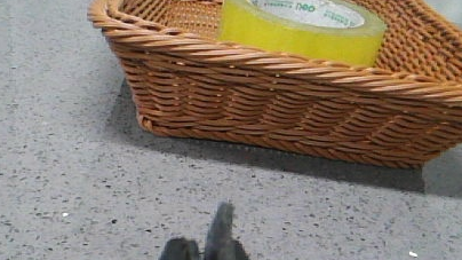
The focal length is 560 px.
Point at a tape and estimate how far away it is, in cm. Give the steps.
Pixel: (272, 17)
Edges: (221, 9), (383, 37)
Size in pixels = √((383 − 221)² + (37 − 9)²) = 164 px
True size ≈ 10.5 cm
Depth = focal length × true size / size in pixels = 560 × 10.5 / 164 = 35.9 cm
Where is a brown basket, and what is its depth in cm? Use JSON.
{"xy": [438, 86], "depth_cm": 27.3}
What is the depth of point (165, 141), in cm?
31.8
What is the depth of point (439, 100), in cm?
27.4
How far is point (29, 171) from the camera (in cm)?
26.7
